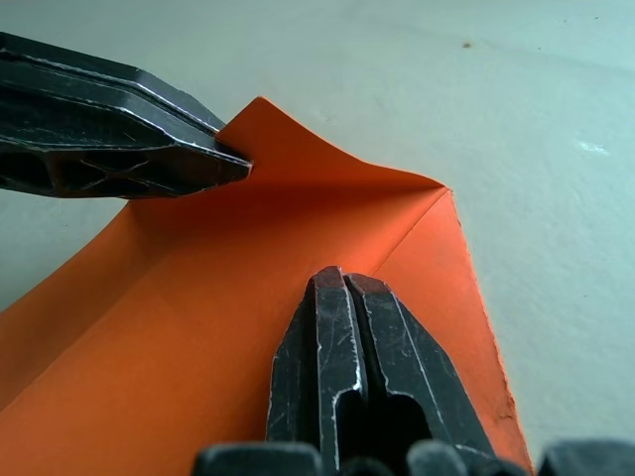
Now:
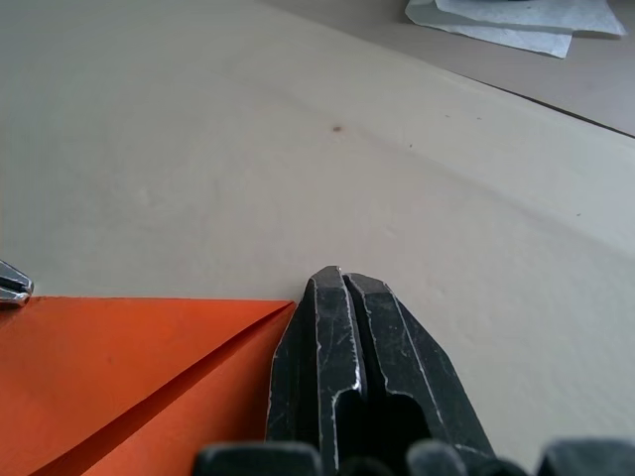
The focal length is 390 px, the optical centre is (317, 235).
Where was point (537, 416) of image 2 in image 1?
out of view
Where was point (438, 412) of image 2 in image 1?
on the gripper
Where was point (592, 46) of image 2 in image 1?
out of view
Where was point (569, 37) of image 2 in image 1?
out of view
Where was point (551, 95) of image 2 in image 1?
out of view
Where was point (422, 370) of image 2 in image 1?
on the gripper
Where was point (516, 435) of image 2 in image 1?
out of view
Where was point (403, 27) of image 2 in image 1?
out of view
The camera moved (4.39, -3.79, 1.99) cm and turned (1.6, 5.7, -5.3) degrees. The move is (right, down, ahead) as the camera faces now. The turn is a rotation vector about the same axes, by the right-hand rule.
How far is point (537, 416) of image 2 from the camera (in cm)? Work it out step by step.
Same point in image 1: out of view, so can't triangulate
Depth by eye ~ 8.5 cm
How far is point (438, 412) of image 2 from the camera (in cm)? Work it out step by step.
Same point in image 1: it moves with the camera, so can't triangulate
Depth by eye ~ 5.6 cm
